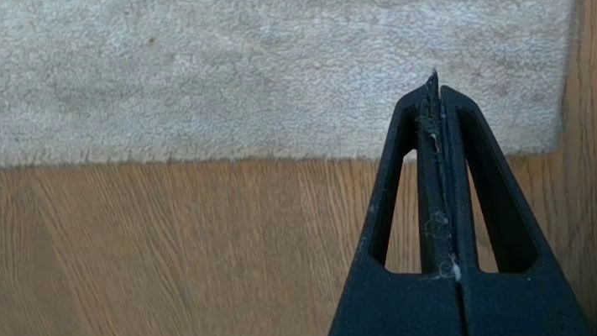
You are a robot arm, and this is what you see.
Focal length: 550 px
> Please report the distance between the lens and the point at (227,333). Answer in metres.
0.618m
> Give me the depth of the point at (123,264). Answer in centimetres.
60.1cm
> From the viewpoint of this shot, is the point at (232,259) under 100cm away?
yes
